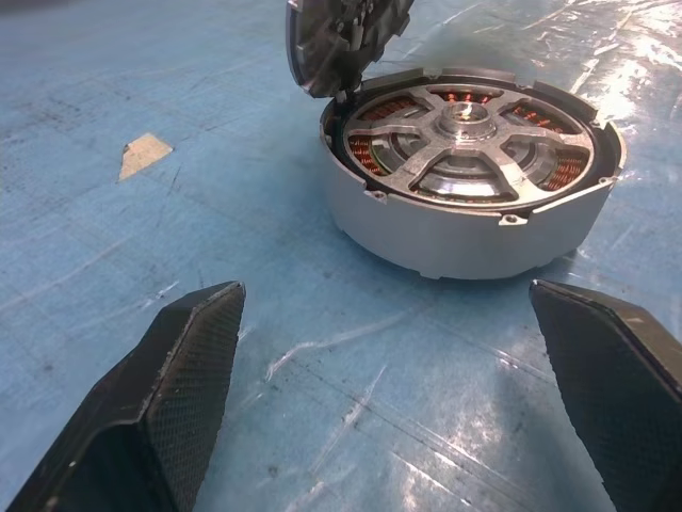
Between the surface at <486, 479> and the round silver motor housing @ <469, 172>, how much farther out is the latter (centimeters)? Round it. Number only.
3

Please report the distance between the lens and the spoked rotor @ <469, 127>. Use centimeters. Round it. Number only.
14

Distance, the spoked rotor @ <469, 127> to the round silver motor housing @ <469, 172> (centimeters)? Round it. Number only.
2

Give an estimate of the distance between the surface at <75, 272> and the surface at <187, 159>. Use centimeters. Round it. Number only.
7

quick check: the surface at <497, 463> or the surface at <75, 272> closer to cam?
surface at <497, 463>

